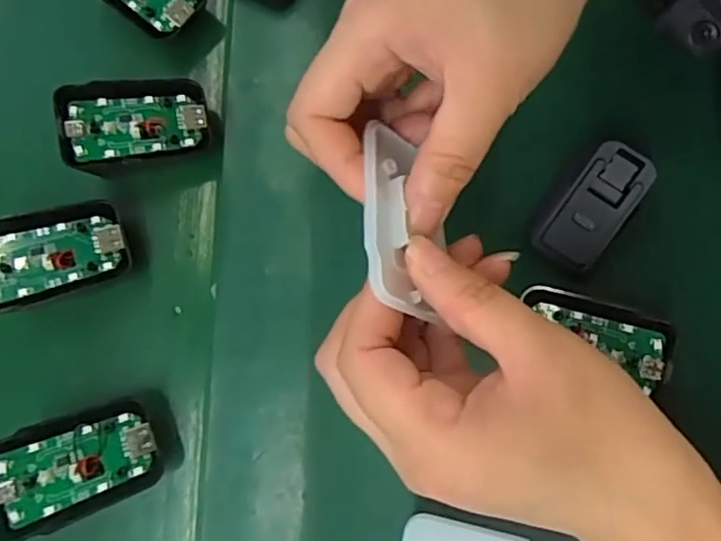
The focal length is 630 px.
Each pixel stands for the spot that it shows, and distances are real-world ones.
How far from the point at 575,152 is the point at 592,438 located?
0.19 meters

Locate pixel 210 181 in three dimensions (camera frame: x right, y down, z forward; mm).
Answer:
(-81, -49, 340)

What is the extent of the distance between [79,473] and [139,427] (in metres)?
0.03

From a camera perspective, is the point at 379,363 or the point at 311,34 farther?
the point at 311,34

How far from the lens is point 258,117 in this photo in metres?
0.33

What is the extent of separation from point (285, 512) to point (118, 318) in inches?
5.10

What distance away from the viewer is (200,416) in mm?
322

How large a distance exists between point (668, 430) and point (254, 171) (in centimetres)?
23.4

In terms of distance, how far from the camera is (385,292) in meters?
0.19

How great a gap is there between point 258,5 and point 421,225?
0.20m

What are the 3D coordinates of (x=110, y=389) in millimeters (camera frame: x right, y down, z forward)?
(-126, 59, 331)

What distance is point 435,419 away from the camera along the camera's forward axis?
17.5 centimetres

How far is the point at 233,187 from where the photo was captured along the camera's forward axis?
337mm

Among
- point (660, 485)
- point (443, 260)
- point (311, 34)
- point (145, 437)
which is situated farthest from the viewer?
point (311, 34)

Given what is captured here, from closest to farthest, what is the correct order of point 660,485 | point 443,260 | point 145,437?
point 660,485 < point 443,260 < point 145,437

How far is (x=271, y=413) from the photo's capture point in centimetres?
31.2

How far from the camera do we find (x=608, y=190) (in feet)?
0.97

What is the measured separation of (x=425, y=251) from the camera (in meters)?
0.20

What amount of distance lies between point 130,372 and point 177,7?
0.629 ft

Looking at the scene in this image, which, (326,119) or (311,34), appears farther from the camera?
(311,34)

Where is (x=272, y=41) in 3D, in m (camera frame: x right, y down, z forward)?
(-0.048, -0.125, 0.336)

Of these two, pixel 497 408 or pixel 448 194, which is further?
pixel 448 194

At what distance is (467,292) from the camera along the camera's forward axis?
19.5 cm
